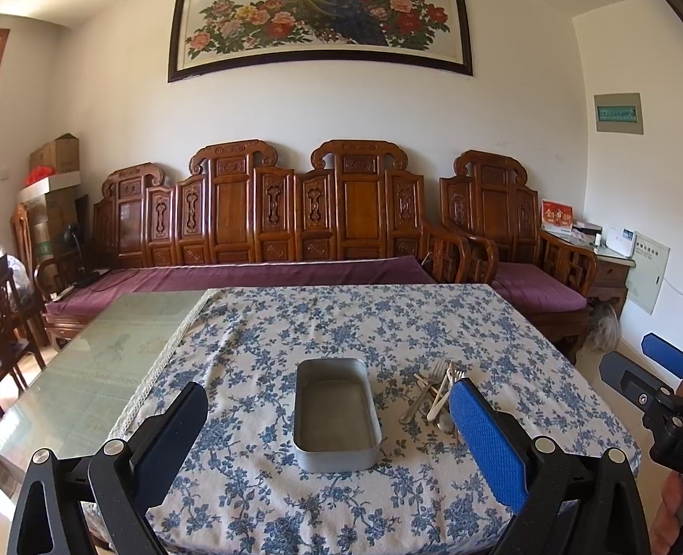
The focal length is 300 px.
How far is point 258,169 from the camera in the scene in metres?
1.518

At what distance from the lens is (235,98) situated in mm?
1413

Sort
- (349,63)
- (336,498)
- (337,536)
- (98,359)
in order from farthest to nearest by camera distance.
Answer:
(349,63), (98,359), (336,498), (337,536)

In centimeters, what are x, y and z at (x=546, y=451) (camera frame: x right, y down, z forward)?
(6.0, 4.8, 6.0)

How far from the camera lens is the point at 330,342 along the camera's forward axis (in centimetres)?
67.6

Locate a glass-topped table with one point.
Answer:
(86,357)

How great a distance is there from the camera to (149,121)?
4.579 feet

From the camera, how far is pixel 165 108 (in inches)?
54.39

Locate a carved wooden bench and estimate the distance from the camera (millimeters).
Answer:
(281, 221), 1568 millimeters

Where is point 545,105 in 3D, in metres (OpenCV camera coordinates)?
(1.388, -1.196, 1.434)

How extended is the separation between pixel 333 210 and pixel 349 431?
1287 mm

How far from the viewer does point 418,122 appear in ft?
4.947

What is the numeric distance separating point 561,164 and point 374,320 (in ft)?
6.167

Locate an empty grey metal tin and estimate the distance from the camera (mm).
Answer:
(335, 414), 468 mm

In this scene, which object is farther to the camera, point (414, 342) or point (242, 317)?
point (242, 317)

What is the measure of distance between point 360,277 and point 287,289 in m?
0.464

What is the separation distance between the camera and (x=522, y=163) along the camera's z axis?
1.570 meters

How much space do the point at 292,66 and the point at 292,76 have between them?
0.066 meters

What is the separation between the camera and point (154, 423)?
0.076 meters

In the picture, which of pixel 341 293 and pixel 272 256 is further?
pixel 272 256

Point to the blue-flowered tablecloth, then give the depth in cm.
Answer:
(378, 328), 73.7 cm
